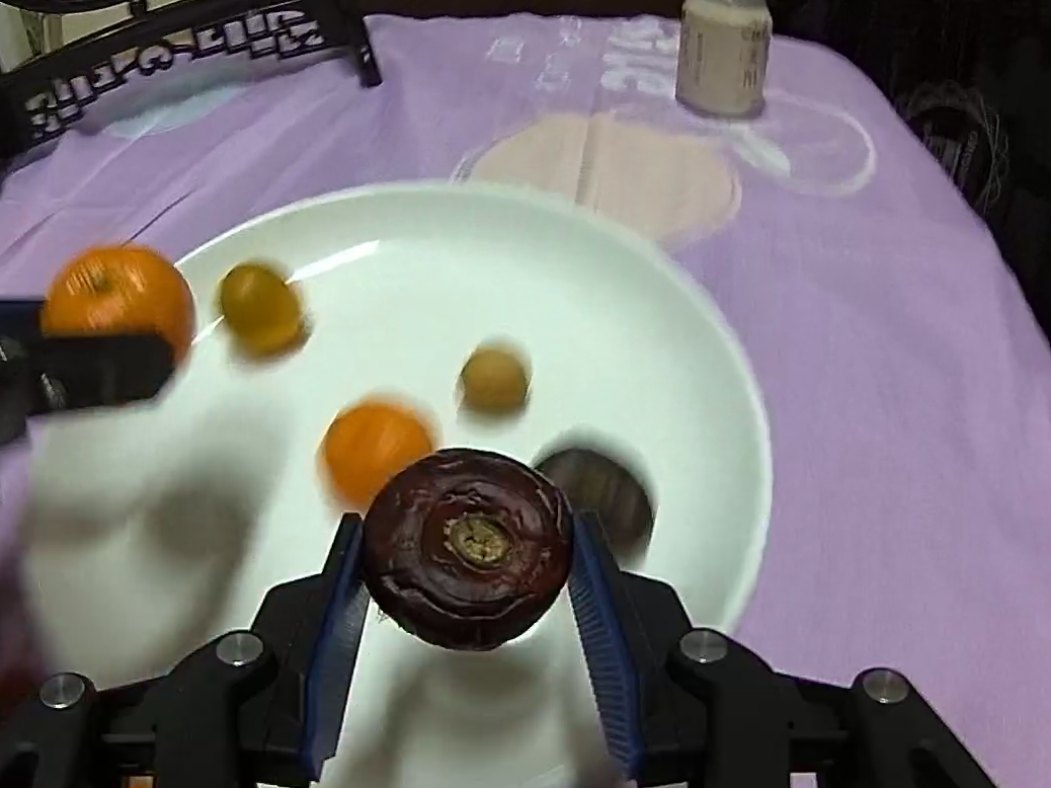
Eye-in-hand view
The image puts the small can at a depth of 33.7 centimeters.
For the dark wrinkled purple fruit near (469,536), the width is 3.7 centimeters.
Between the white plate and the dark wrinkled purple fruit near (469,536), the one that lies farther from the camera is the white plate.
